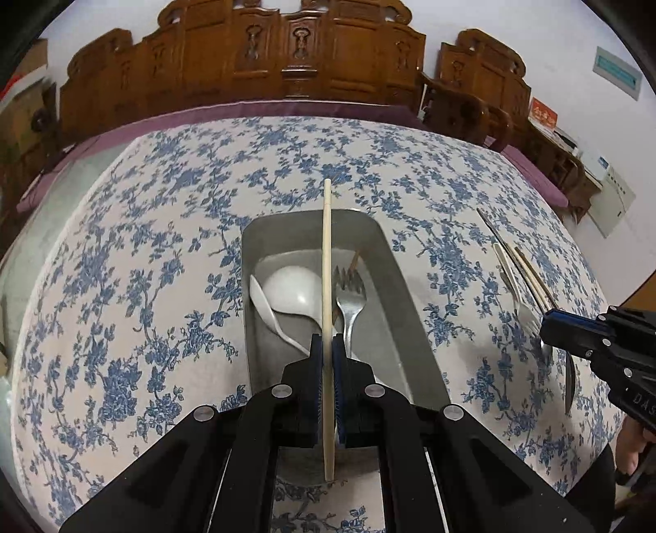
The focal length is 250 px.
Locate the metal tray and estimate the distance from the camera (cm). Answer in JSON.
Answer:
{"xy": [393, 296], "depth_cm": 21.1}

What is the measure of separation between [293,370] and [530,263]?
0.403 metres

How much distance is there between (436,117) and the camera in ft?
2.705

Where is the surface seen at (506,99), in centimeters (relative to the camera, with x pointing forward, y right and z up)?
(91.7, 106.2, 106.4)

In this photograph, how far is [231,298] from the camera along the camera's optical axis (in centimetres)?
22.4

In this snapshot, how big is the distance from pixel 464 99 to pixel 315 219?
854 mm

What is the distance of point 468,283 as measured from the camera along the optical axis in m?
0.267

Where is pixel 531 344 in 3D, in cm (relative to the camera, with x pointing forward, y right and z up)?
(22.6, 25.0, -8.0)

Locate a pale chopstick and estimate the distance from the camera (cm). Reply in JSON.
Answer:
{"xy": [326, 262], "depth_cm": 15.6}

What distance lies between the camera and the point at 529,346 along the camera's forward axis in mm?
224

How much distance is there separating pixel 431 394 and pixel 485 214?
33.7 cm

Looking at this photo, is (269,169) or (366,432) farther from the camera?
(269,169)

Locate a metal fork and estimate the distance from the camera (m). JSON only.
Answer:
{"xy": [350, 299], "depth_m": 0.212}

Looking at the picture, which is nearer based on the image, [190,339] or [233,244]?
[190,339]

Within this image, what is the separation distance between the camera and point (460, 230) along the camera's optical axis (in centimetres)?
31.9

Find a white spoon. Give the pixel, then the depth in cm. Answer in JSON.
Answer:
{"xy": [269, 313], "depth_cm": 19.3}

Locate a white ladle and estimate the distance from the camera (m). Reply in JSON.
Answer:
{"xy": [293, 289], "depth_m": 0.206}

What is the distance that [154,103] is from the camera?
0.791 metres

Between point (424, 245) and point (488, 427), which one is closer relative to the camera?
point (488, 427)

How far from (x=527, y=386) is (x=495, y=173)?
0.512 m

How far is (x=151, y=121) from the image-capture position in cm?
78.0

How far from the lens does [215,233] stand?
0.268 meters
